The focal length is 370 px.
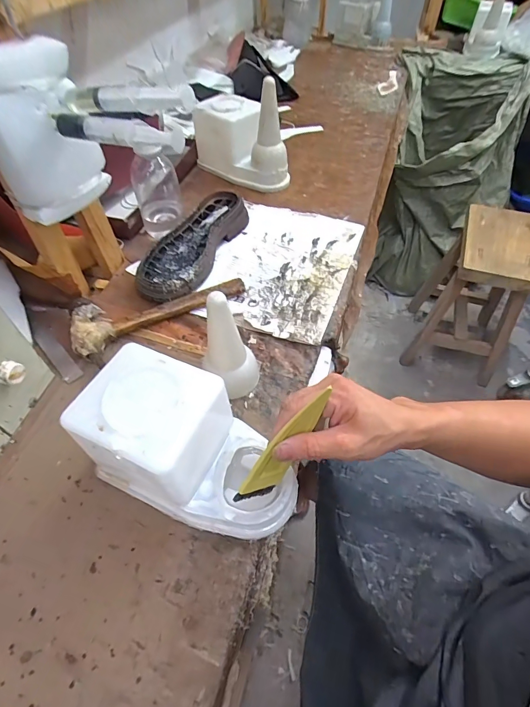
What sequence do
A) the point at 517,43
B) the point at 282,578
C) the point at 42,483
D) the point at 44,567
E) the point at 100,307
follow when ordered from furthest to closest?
the point at 517,43
the point at 282,578
the point at 100,307
the point at 42,483
the point at 44,567

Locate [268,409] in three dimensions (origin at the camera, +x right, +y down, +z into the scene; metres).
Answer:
(0.004, 0.066, 0.439)

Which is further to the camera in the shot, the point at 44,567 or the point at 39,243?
the point at 39,243

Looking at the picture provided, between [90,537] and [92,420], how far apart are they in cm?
13.8

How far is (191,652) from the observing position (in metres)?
0.304

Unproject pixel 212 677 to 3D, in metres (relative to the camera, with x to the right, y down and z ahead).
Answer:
(-0.042, 0.256, 0.295)

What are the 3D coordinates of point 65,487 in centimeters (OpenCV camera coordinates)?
(-20.8, 13.9, 38.8)

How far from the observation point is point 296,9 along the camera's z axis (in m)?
1.406

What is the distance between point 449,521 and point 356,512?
4.83 inches

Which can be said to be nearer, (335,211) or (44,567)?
(44,567)

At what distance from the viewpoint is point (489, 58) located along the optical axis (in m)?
1.090

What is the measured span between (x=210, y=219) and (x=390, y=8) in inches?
48.18

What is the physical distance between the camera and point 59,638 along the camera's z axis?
1.018ft

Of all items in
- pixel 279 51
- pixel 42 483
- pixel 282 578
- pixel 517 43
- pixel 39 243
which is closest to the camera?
pixel 42 483

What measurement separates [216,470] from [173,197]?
47.2 cm

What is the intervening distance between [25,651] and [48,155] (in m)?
0.455

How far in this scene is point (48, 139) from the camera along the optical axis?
374 mm

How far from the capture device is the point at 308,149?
838 millimetres

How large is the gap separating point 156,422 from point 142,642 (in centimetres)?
18.4

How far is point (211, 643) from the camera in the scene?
0.307m

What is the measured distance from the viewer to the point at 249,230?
2.127 feet

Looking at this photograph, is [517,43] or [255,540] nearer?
[255,540]

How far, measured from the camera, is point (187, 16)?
107.9 centimetres
